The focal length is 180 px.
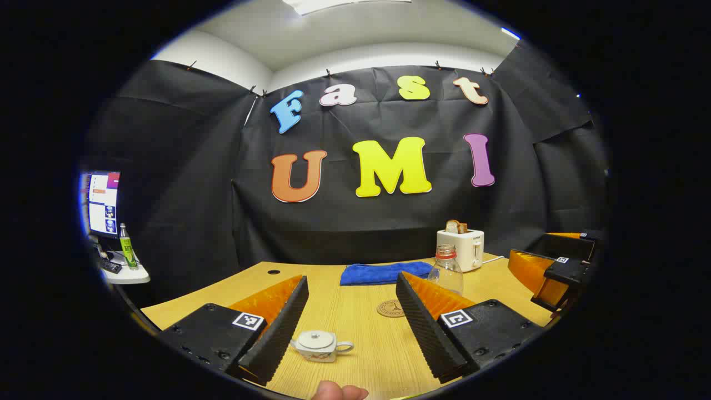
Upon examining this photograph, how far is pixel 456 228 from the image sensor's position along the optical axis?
0.56m

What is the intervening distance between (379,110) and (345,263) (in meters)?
0.87

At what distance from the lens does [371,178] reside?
76.9 cm

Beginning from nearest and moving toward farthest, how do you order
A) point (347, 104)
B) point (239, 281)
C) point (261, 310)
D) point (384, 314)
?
point (261, 310), point (384, 314), point (239, 281), point (347, 104)

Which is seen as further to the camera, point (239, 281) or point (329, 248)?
point (329, 248)

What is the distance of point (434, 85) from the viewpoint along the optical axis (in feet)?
2.45

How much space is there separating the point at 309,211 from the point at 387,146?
494mm

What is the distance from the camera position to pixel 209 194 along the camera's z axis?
0.69 metres

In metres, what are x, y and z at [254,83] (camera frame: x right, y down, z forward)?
(-0.783, -1.089, 0.916)

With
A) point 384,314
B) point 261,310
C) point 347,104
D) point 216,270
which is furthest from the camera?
point 347,104

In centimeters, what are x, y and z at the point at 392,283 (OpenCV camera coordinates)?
(12.7, 29.2, 51.9)

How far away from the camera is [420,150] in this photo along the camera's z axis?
74.1 cm

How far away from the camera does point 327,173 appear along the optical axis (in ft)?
2.65

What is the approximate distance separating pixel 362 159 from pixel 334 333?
2.443 ft

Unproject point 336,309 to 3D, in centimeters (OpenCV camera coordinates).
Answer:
(-4.2, 29.7, 37.1)

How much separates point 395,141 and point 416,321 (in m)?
0.81

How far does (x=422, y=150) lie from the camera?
2.432 ft

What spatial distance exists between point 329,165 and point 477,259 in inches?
29.74

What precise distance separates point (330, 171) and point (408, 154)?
1.222 feet

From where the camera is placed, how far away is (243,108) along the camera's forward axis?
0.88 meters

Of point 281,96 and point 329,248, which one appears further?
point 281,96

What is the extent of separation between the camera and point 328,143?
83.5 centimetres

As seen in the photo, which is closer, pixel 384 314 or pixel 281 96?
pixel 384 314
